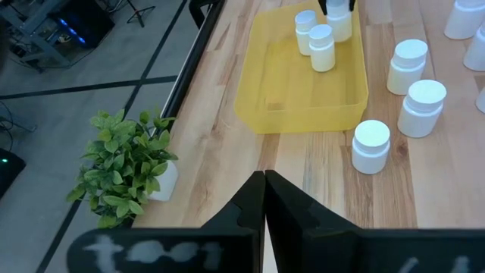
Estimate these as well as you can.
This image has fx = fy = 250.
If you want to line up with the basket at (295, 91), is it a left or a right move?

Right.

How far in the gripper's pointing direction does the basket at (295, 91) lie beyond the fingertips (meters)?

Approximately 0.339m.

